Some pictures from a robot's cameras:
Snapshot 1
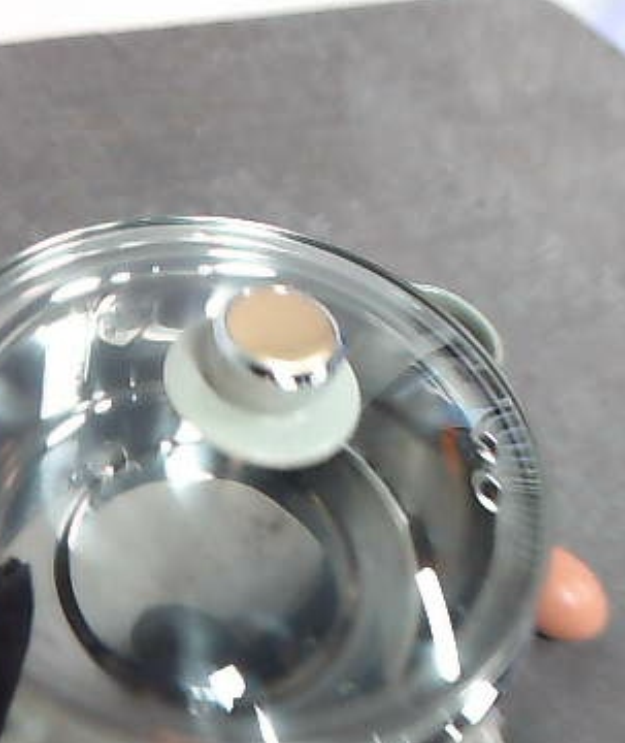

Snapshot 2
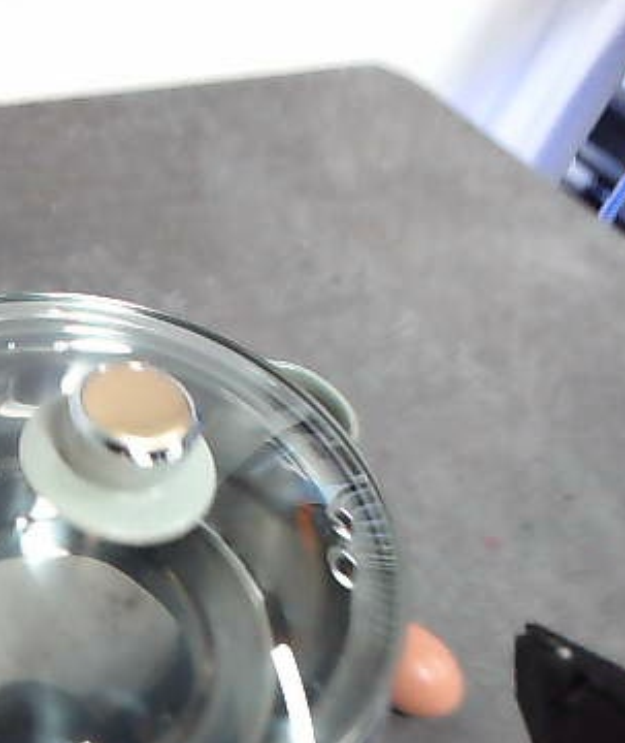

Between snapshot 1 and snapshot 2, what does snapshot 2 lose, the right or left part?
left

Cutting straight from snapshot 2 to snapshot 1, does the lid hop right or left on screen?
right

